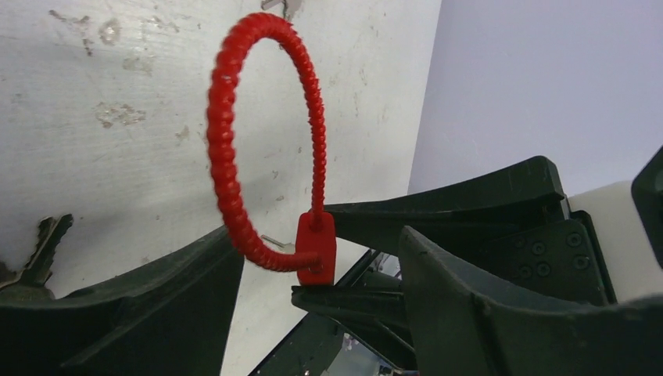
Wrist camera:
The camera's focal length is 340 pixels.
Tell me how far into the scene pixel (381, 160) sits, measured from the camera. 520 millimeters
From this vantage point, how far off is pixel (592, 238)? 147 millimeters
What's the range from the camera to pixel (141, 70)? 148 millimeters
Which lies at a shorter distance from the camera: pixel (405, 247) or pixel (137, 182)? Pixel (405, 247)
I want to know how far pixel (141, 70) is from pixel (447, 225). 159 millimeters
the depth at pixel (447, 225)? 168 millimeters
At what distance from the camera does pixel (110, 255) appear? 155 millimeters
